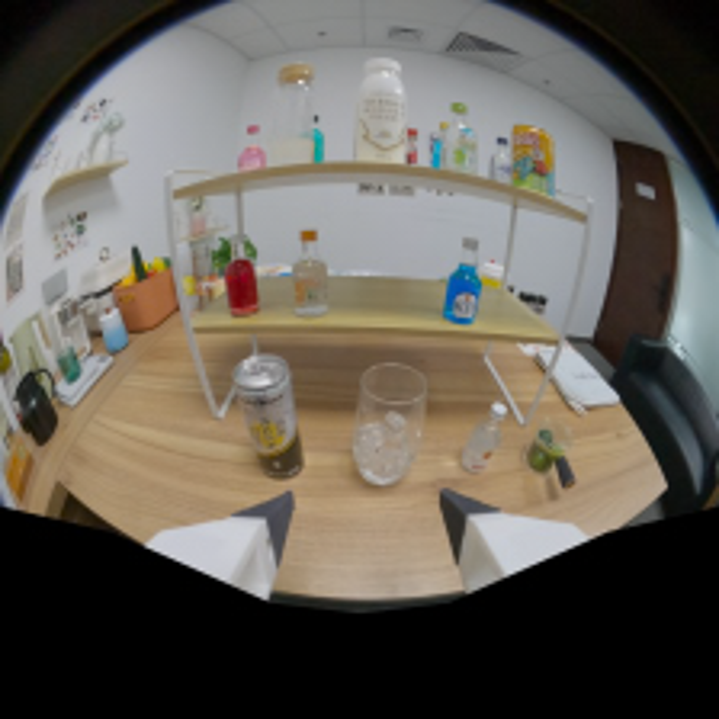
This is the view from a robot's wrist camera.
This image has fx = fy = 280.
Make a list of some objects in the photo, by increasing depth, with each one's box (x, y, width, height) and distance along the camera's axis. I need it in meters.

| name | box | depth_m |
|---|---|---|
| small clear bottle | [446, 103, 32, 70] | 0.200 |
| silver beverage can | [234, 353, 71, 125] | 0.235 |
| white bottle | [491, 138, 23, 45] | 0.282 |
| small clear bottle | [292, 231, 35, 87] | 0.284 |
| red liquid bottle | [225, 241, 35, 77] | 0.287 |
| white bottle | [462, 401, 45, 71] | 0.290 |
| small clear bottle | [238, 125, 28, 48] | 0.291 |
| small glass with lime | [526, 417, 45, 55] | 0.294 |
| blue liquid bottle | [443, 238, 38, 86] | 0.298 |
| glass with ice | [353, 363, 74, 122] | 0.303 |
| two-tier wooden shelf | [167, 160, 427, 264] | 0.344 |
| orange basket | [112, 270, 68, 61] | 0.588 |

